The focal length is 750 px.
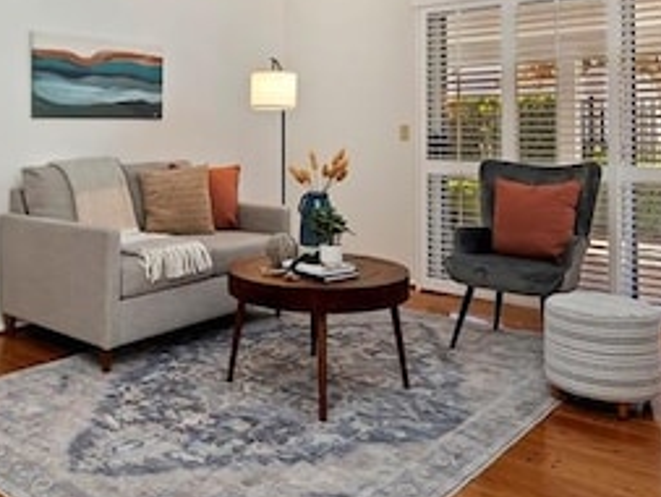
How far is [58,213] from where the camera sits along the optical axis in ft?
12.8

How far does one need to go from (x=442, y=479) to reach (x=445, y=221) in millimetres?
2849

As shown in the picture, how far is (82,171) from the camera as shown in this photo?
4.05 meters

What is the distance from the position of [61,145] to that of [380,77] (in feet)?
7.79

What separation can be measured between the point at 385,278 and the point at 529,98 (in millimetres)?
2161

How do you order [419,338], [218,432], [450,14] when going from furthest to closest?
[450,14] > [419,338] > [218,432]

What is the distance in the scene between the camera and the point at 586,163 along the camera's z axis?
4.57 metres

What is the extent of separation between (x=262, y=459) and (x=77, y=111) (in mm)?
2568

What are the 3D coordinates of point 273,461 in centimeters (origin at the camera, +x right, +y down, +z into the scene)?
(-22, 71, 268)

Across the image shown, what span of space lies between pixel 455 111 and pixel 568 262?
60.3 inches

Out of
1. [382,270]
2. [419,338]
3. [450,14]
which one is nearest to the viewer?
[382,270]

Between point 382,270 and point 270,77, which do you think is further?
point 270,77

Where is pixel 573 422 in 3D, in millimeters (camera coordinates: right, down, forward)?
(912, 648, 3245)

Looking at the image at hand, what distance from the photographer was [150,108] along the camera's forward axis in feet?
15.7

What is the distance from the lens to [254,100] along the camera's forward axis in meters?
4.88

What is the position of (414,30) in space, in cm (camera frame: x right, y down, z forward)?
(56, -154, 524)

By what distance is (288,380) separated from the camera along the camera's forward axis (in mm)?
3465

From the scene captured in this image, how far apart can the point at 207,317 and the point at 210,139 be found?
5.90 ft

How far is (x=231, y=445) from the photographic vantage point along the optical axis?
2.78 meters

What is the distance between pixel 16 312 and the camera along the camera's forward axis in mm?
3903

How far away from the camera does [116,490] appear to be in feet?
7.96

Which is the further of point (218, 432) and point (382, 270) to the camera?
point (382, 270)
